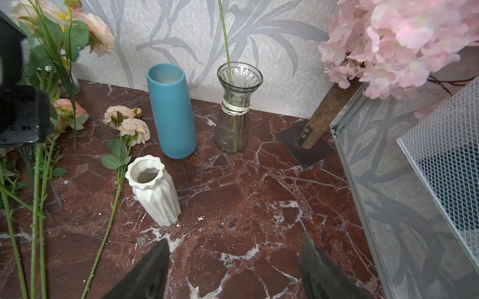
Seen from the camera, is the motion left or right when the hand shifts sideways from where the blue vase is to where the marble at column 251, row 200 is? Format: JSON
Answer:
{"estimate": "right"}
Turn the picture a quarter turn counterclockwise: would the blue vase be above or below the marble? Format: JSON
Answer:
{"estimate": "below"}
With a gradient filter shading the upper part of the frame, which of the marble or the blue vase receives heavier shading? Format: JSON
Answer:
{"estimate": "the blue vase"}
